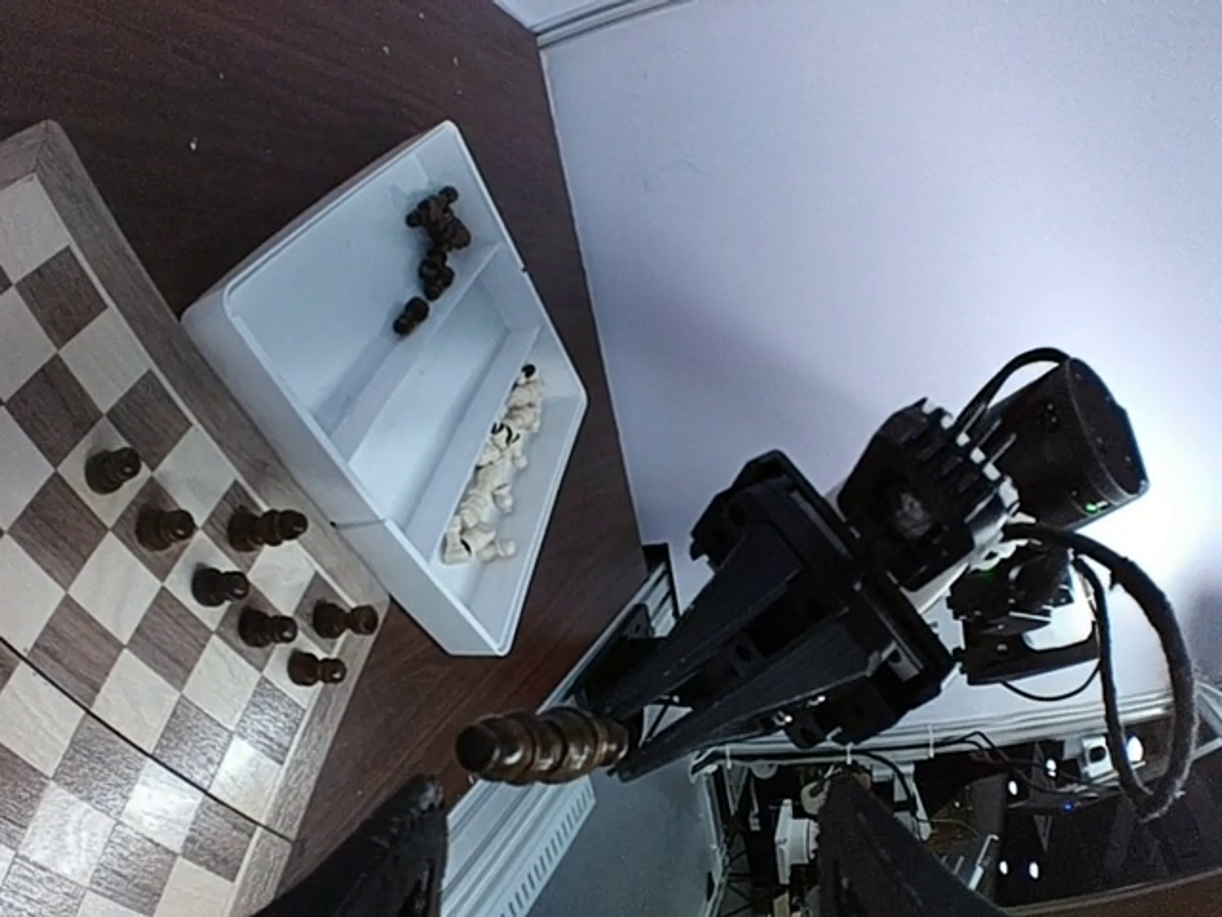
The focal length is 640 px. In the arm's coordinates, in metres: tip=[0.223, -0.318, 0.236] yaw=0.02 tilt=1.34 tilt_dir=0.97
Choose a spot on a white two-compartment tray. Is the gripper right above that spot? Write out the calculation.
White two-compartment tray: pixel (325, 291)
Where the gripper would land: (102, 727)
Error right in the picture ≈ 0.057 m
Error up in the picture ≈ 0.252 m
Picture right, in the arm's axes = (cos(yaw), sin(yaw)) = (cos(0.02), sin(0.02)) = (1.000, 0.020)
Picture up, in the arm's axes = (-sin(yaw), cos(yaw)) = (-0.020, 1.000)
Move = error right * picture right + error up * picture up = 0.057 * (1.000, 0.020) + 0.252 * (-0.020, 1.000) = (0.052, 0.253) m
Target = tip + move = (0.223, -0.318) + (0.052, 0.253) = (0.275, -0.065) m
Distance to move = sqrt(0.052^2 + 0.253^2) = 0.258 m
Lined up (within 0.02 m)? 0.258 >= 0.02, so no
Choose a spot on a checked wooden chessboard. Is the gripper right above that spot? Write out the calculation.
Checked wooden chessboard: pixel (163, 744)
Where the gripper would land: (102, 727)
Error right in the picture ≈ 0.027 m
Error up in the picture ≈ -0.001 m
Picture right, in the arm's axes = (cos(yaw), sin(yaw)) = (cos(0.02), sin(0.02)) = (1.000, 0.020)
Picture up, in the arm's axes = (-sin(yaw), cos(yaw)) = (-0.020, 1.000)
Move = error right * picture right + error up * picture up = 0.027 * (1.000, 0.020) + (-0.001) * (-0.020, 1.000) = (0.027, 0.000) m
Target = tip + move = (0.223, -0.318) + (0.027, 0.000) = (0.250, -0.318) m
Distance to move = sqrt(0.027^2 + 0.000^2) = 0.027 m
Lined up (within 0.02 m)? 0.027 >= 0.02, so no
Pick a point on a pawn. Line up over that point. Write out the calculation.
Pawn: pixel (308, 669)
Where the gripper would land: (102, 727)
Error right in the picture ≈ 0.090 m
Error up in the picture ≈ 0.045 m
Picture right, in the arm's axes = (cos(yaw), sin(yaw)) = (cos(0.02), sin(0.02)) = (1.000, 0.020)
Picture up, in the arm's axes = (-sin(yaw), cos(yaw)) = (-0.020, 1.000)
Move = error right * picture right + error up * picture up = 0.090 * (1.000, 0.020) + 0.045 * (-0.020, 1.000) = (0.089, 0.047) m
Target = tip + move = (0.223, -0.318) + (0.089, 0.047) = (0.312, -0.271) m
Distance to move = sqrt(0.089^2 + 0.047^2) = 0.101 m
Lined up to begin with (within 0.02 m)? 0.101 >= 0.02, so no
